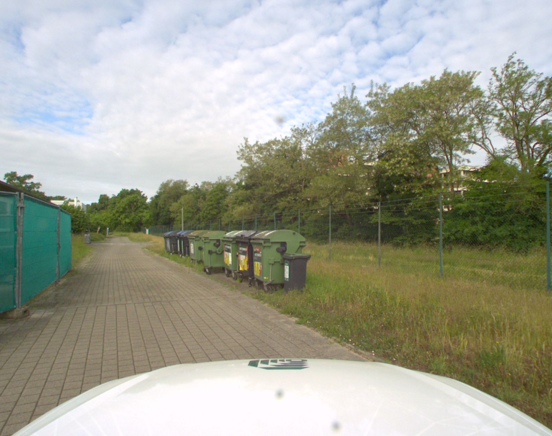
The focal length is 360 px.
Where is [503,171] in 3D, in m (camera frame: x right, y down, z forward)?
(12.06, -2.41, 19.32)

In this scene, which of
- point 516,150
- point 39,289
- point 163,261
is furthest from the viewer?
point 516,150

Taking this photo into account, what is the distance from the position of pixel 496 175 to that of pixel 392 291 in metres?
16.3

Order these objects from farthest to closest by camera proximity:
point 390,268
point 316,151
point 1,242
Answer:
1. point 316,151
2. point 390,268
3. point 1,242

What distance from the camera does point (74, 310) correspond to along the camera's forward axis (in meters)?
6.31

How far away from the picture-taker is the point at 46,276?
7.76 metres

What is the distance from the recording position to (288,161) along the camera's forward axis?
156ft

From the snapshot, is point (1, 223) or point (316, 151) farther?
point (316, 151)

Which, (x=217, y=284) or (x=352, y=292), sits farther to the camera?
(x=217, y=284)

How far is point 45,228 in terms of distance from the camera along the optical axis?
297 inches

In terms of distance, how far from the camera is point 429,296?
7.30 m

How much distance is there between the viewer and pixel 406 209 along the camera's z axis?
25.8 m

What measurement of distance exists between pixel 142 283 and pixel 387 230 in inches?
982

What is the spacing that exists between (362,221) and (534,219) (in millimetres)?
13410

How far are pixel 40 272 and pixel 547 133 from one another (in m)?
24.7

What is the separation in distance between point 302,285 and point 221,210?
2776 inches

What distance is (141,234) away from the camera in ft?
214

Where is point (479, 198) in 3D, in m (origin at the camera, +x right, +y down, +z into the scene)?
(12.58, -1.21, 22.48)

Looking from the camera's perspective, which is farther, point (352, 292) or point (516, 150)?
point (516, 150)

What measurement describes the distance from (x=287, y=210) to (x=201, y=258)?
33.3 meters

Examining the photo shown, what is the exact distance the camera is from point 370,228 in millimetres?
33654

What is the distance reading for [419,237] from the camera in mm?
27929

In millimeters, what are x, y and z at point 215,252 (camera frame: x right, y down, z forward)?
(-2025, 1111, 11950)
